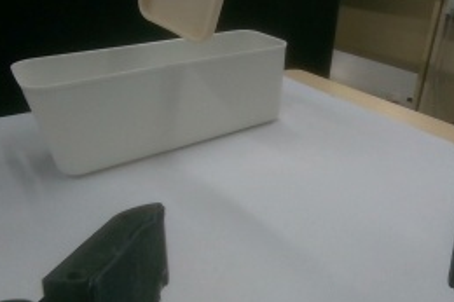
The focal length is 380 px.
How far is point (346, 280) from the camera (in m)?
0.268
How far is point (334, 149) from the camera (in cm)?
42.6
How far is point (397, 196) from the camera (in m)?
0.352
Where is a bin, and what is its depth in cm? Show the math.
Position in the image: (158, 95)
Edges: (37, 118), (279, 85)
Span in pixels = √((279 − 37)² + (118 − 85)²) = 244 px
True span ≈ 25.2 cm
Depth = focal length × true span / span in pixels = 380 × 25.2 / 244 = 39.2 cm
